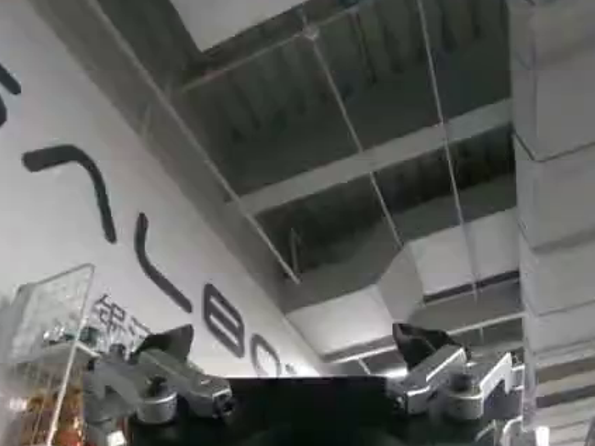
Looking through the camera, the surface at 322,266 is about 1368 millimeters away.
Of the two, the surface at 282,152 and the surface at 547,48, the one nearest the camera is the surface at 547,48.
Relative to the camera, the surface at 467,26 sits at a depth of 1044 millimeters.
